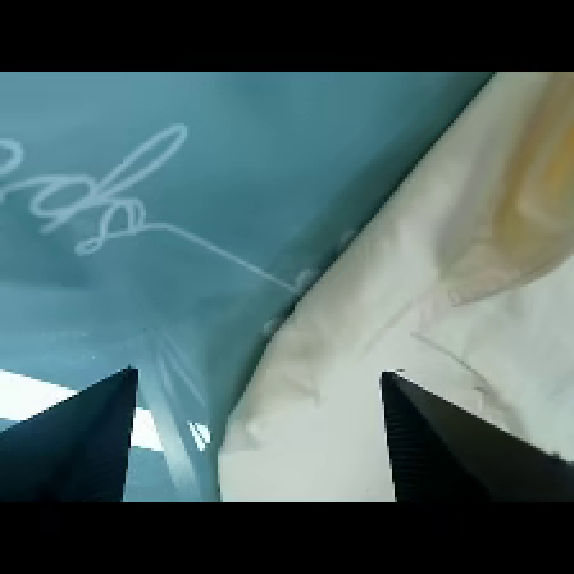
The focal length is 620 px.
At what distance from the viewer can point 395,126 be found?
0.721 feet

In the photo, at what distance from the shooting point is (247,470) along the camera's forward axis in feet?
0.875

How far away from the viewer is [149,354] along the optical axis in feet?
0.687

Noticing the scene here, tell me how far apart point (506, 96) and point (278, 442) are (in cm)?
17.1

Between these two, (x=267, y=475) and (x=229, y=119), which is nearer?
(x=229, y=119)

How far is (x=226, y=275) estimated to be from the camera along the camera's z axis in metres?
0.210

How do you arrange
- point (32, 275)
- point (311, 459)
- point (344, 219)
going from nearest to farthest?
point (32, 275), point (344, 219), point (311, 459)

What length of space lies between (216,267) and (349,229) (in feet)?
0.186

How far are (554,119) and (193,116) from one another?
0.175m

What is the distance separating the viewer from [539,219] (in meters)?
0.297

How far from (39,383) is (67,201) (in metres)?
0.060

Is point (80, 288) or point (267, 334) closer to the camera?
point (80, 288)

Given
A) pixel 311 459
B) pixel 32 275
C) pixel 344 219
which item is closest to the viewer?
pixel 32 275

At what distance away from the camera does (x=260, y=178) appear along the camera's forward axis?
19.8 centimetres

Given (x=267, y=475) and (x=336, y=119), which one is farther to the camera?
(x=267, y=475)

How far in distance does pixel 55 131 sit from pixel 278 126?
0.224 feet

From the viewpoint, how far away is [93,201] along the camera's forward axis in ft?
0.561

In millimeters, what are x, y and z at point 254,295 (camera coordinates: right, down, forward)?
(-4, 0, 222)

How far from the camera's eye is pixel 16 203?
0.160 meters

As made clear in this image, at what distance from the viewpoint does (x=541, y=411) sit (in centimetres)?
41.5

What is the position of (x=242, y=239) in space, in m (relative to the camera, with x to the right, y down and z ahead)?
(-0.008, -0.019, 0.207)

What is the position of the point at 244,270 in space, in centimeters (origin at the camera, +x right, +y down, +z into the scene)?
(-0.8, -0.9, 21.4)
